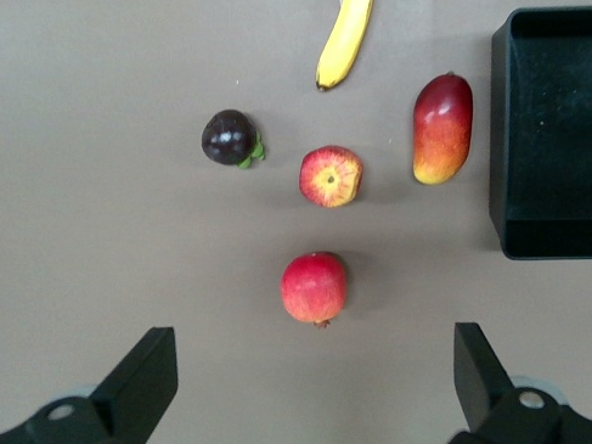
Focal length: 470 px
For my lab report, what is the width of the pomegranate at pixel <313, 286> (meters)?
0.073 meters
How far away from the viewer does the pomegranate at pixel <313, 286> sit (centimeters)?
51.7 centimeters
